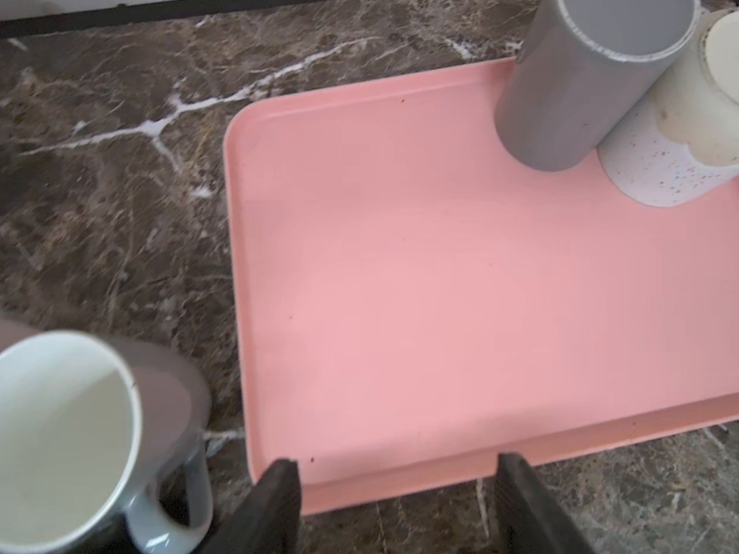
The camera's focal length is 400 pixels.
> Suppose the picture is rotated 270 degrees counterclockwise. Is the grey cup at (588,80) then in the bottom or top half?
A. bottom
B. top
A
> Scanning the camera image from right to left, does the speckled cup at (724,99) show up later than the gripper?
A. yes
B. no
B
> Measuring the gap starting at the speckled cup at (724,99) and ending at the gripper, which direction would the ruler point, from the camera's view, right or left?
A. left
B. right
A
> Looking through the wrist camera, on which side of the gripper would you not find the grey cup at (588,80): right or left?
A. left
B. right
A
